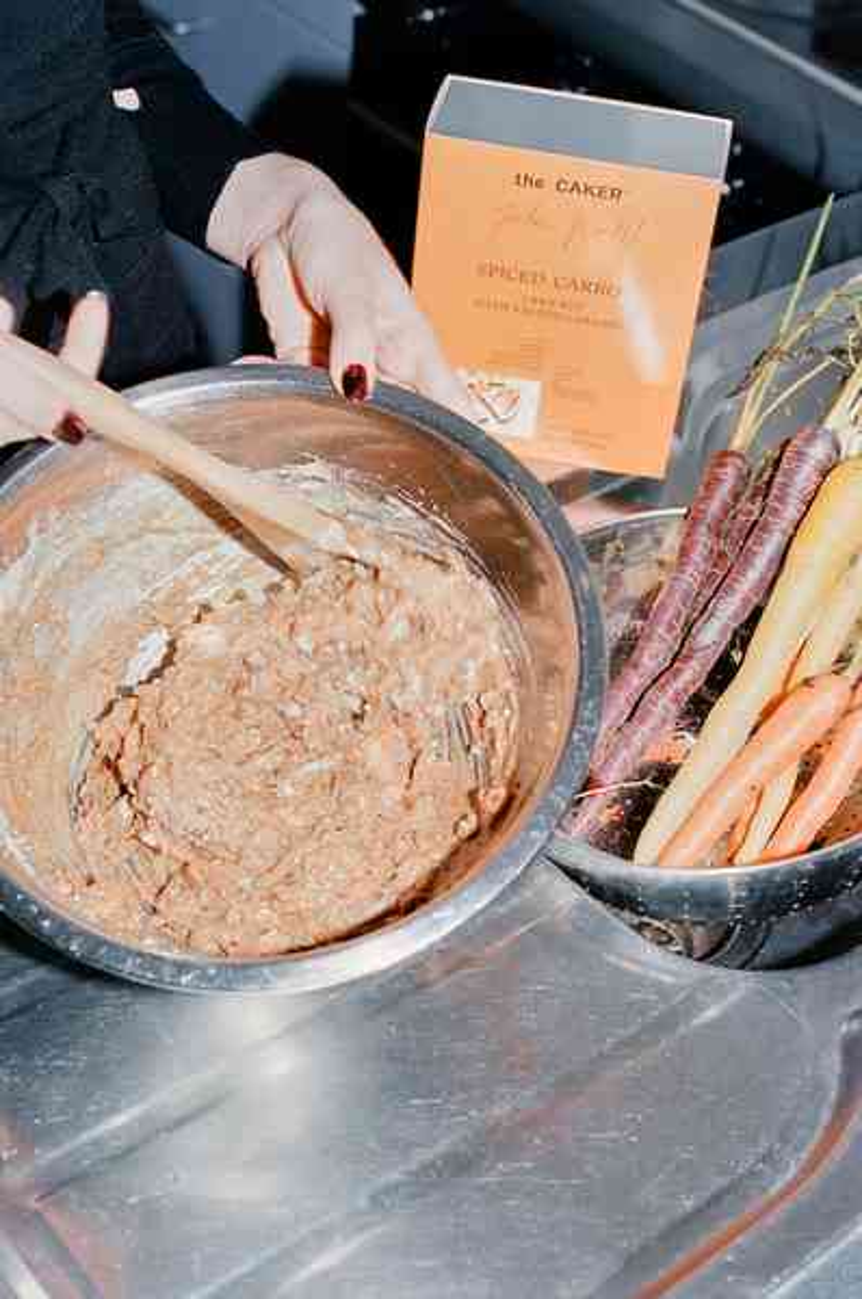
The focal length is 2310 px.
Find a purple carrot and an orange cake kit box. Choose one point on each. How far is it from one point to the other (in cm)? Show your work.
Purple carrot: pixel (720, 613), depth ≈ 106.3 cm
Orange cake kit box: pixel (566, 267), depth ≈ 107.5 cm
Difference across the image ≈ 17.6 cm
Depth difference = 107.5 - 106.3 = 1.2 cm
Total distance = √(difference across the image² + depth difference²) = √(17.6² + 1.2²) = 17.6 cm
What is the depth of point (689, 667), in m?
1.052
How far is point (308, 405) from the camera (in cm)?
97.1
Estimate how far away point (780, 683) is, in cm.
107.5
